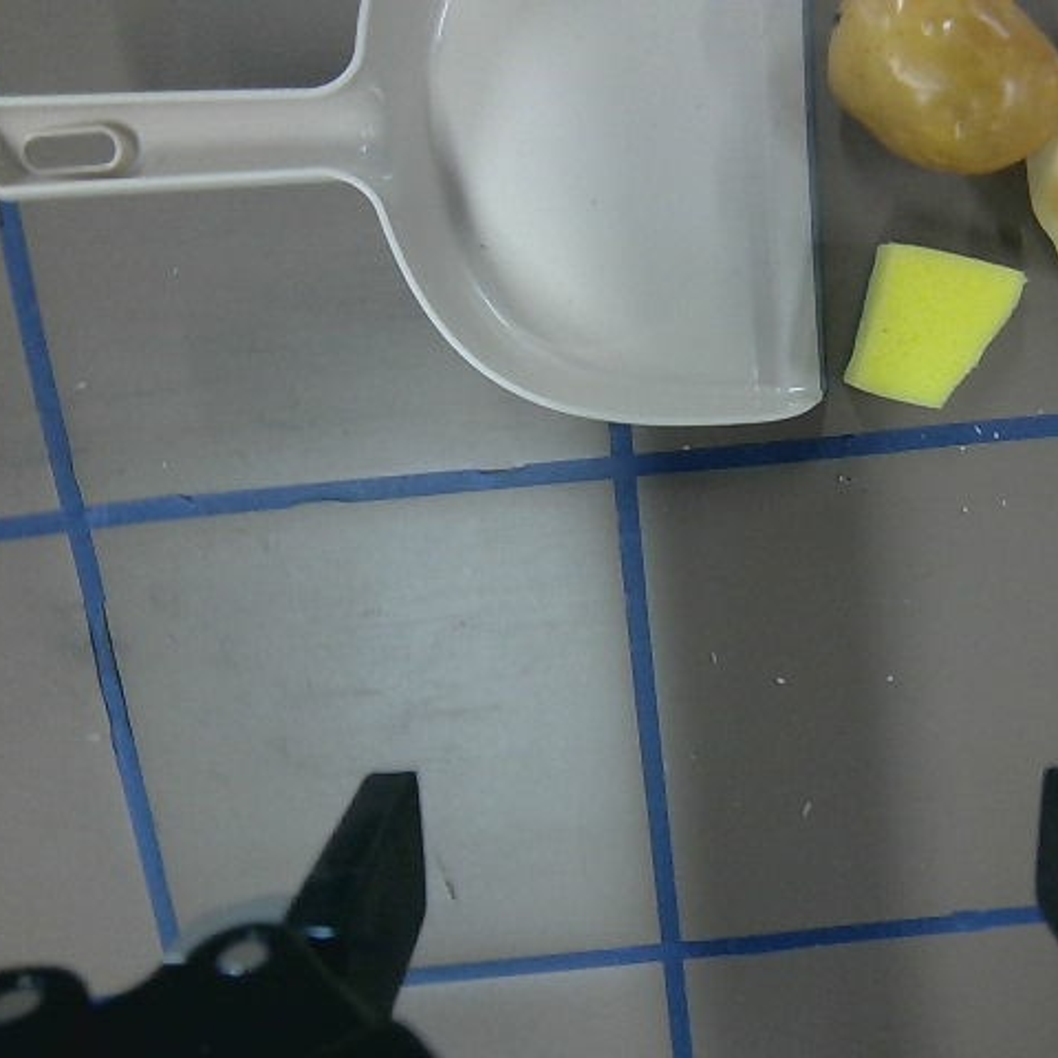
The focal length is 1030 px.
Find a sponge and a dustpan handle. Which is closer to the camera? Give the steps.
Sponge: pixel (935, 303), depth ≈ 40.7 cm
Dustpan handle: pixel (25, 148), depth ≈ 33.6 cm
Compare the depths: 33.6 < 40.7
Answer: dustpan handle
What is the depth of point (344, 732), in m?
0.475
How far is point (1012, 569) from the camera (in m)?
0.463
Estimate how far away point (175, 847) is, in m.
0.487
